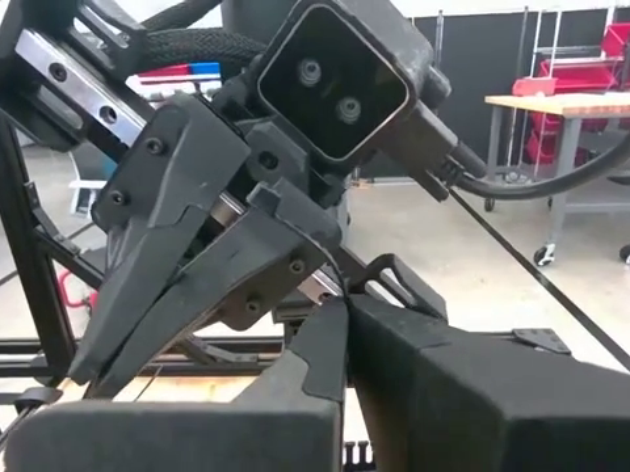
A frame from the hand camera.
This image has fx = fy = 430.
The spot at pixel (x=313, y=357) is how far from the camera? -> 0.2 feet from the camera.
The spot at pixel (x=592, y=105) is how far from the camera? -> 8.5 feet from the camera.
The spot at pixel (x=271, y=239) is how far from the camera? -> 0.4 feet from the camera.
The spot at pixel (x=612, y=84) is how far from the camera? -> 11.9 feet from the camera.
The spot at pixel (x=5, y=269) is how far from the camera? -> 9.7 feet from the camera.
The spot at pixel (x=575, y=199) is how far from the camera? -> 9.4 feet from the camera.
